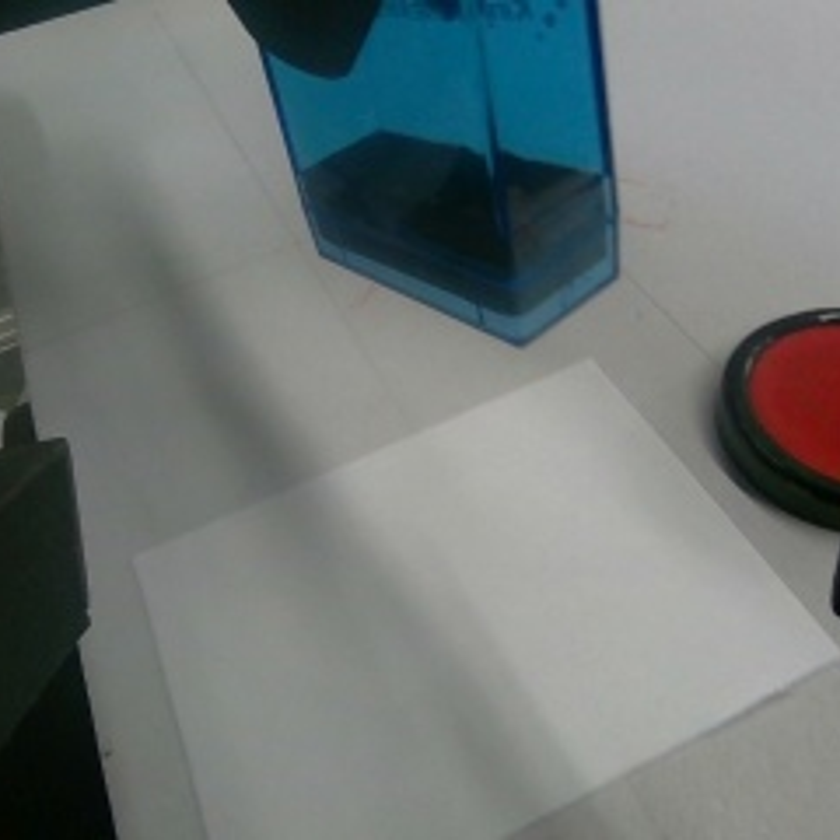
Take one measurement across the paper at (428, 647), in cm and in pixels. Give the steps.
Physical size ≈ 14.6 cm
Edge pixels: (190, 751), (727, 519)
Apparent size = √((727 - 190)² + (751 - 519)²) = 585 px
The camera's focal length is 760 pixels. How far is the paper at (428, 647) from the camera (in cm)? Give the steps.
Distance from the camera = focal length · physical size / apparent size = 760 · 14.6 / 585 = 19.0 cm
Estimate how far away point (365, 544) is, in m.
0.206
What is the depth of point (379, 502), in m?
0.214
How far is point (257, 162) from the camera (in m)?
0.316
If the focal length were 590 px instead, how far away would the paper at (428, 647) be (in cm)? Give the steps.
Distance from the camera = focal length · physical size / apparent size = 590 · 14.6 / 585 = 14.7 cm
